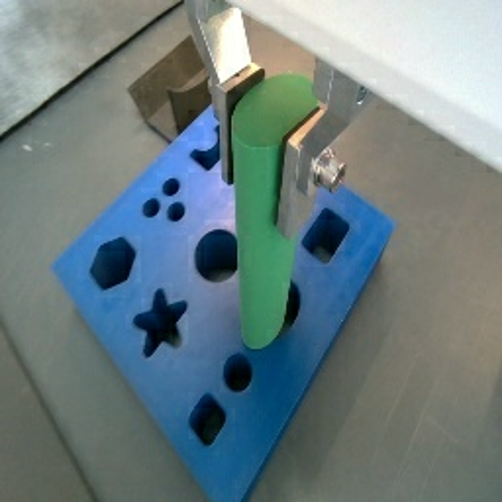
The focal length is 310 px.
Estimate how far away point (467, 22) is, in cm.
6.0
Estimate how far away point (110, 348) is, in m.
0.25
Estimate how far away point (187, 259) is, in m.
0.28
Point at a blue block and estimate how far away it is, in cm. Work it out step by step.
Location: (161, 299)
Endpoints: (84, 232), (318, 366)
Apparent size = √((318 − 84)² + (366 − 232)²) = 270 px
True size ≈ 23.6 cm
Depth = focal length × true size ÷ apparent size = 310 × 23.6 ÷ 270 = 27.1 cm
